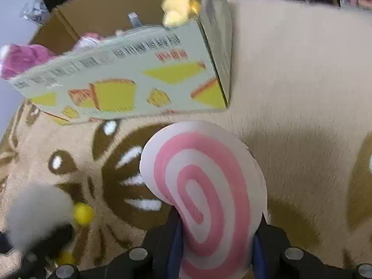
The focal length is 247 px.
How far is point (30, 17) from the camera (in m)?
0.767
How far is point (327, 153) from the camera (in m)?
0.211
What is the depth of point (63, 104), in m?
0.251
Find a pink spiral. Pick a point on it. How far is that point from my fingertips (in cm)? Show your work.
Where the fingertips would meet: at (217, 212), depth ≈ 12.9 cm
Pink spiral: at (204, 198), depth ≈ 9.8 cm
Forward = object depth - fingertip depth = 9.8 - 12.9 = -3.1 cm
Right of the fingertips ≈ -0.5 cm
Down from the fingertips ≈ -1.5 cm
Total distance = √(forward² + right² + down²) = √((-3.1)² + (-0.5)² + (-1.5)²) = 3.5 cm
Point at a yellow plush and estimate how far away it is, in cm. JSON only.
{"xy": [178, 5], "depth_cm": 21.0}
